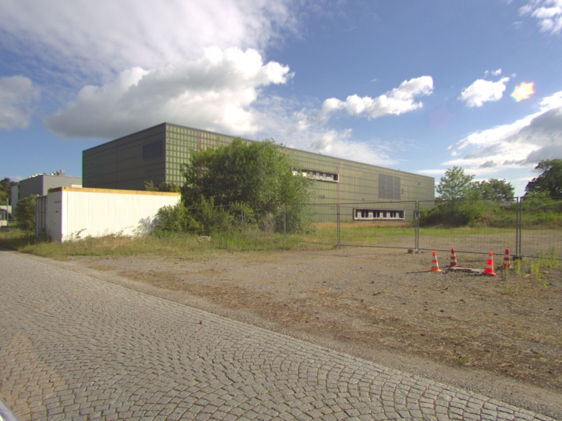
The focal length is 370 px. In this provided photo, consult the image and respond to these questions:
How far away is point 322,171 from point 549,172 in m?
51.5

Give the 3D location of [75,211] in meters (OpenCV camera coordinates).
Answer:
(-9.61, 0.03, 17.40)

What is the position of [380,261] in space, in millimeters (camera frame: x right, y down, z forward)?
(3049, 1533, 11387)

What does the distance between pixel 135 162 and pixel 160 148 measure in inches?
208

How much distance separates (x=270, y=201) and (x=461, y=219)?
109 feet

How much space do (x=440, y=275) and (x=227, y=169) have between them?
18278 mm

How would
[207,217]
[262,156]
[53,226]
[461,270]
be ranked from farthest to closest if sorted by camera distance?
[262,156]
[207,217]
[53,226]
[461,270]

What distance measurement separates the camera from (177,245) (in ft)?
49.5

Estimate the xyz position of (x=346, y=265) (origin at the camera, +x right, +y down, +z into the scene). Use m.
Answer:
(1.91, 1.54, 10.77)

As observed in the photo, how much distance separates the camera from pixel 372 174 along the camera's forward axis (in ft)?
212

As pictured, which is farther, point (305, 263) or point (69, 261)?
point (69, 261)

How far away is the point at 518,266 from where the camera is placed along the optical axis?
30.3 feet

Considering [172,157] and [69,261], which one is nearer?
[69,261]

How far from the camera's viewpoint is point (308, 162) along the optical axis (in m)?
51.9

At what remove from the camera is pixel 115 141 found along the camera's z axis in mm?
44284

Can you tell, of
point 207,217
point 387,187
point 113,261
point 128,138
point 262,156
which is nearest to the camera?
point 113,261

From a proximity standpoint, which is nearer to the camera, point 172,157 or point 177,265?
point 177,265

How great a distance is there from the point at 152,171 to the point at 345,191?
3118 centimetres

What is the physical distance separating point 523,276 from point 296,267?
5484mm

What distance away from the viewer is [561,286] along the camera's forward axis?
7.35 metres

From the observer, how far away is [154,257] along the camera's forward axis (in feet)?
41.7

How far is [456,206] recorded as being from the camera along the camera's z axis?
5020cm

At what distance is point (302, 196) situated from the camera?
25893 millimetres
